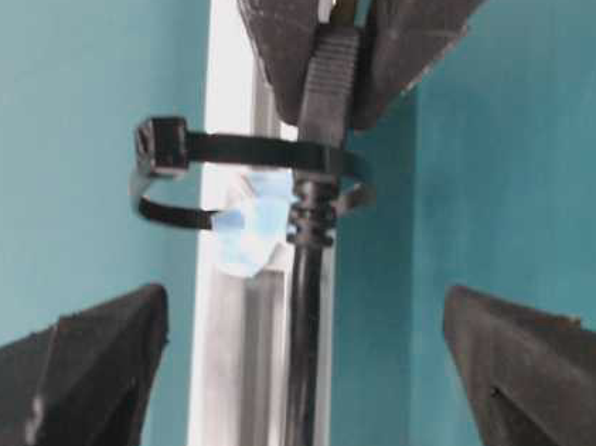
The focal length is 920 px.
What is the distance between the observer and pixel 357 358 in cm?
21.6

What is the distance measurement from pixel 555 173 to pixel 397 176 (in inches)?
1.53

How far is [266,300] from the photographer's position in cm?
19.1

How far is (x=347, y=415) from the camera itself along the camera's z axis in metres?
0.21

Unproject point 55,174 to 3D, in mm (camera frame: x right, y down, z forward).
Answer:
(-59, -12, 224)

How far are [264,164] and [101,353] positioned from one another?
1.58 inches

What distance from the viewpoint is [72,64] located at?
230mm

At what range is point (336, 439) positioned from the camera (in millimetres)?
212

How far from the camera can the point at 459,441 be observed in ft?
0.70

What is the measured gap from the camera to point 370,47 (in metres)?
0.14

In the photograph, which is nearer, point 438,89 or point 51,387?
point 51,387

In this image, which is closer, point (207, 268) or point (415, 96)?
point (207, 268)

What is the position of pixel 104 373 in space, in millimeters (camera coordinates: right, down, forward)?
(-22, 17, 101)

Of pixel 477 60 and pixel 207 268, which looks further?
pixel 477 60

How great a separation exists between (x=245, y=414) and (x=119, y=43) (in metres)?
0.10

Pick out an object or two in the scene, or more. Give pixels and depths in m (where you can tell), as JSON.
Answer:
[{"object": "plug", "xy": [330, 85], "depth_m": 0.143}, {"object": "wire", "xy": [306, 350]}]

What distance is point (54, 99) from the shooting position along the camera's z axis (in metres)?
0.23
